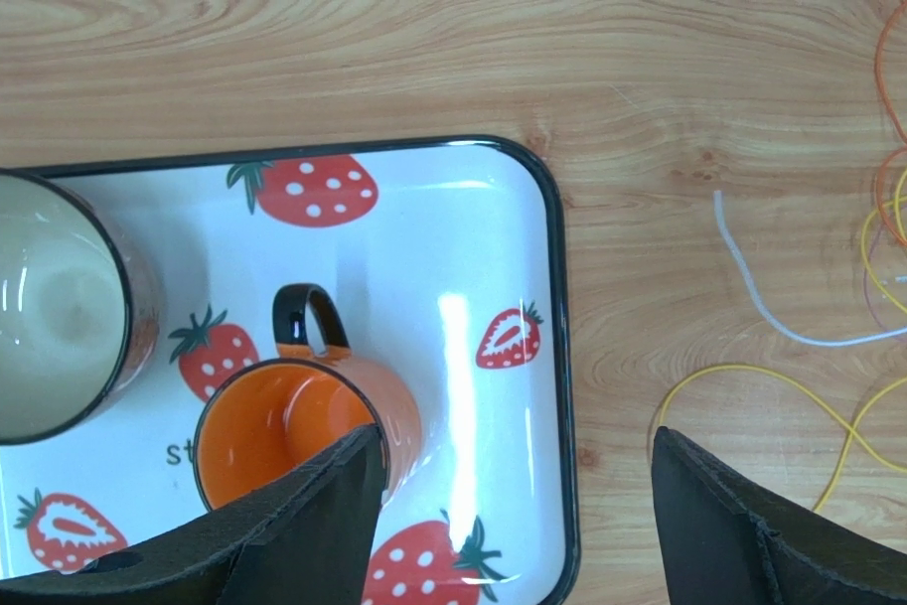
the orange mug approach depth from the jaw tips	5.1 inches
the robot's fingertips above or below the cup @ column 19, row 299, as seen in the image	below
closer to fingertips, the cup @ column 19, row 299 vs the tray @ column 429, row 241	the tray
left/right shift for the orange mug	4.6 inches to the left
